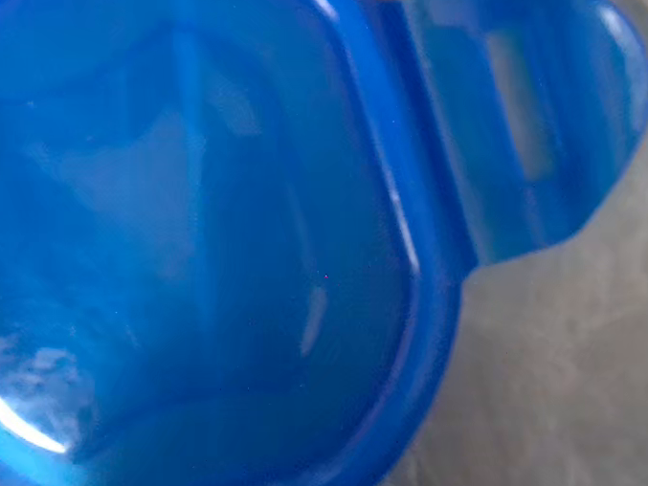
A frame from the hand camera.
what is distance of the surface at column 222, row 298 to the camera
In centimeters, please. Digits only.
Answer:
8.5
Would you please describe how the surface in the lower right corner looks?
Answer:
It is greyish with faint, uneven mottling.
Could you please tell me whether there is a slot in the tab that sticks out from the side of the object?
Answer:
Yes, there is.
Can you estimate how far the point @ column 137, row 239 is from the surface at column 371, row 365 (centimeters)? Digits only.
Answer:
3.5
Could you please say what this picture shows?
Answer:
It shows a blurry close-up of a shiny blue plastic object, possibly a lid, with a rounded rim and a slotted tab, against a greyish surface.
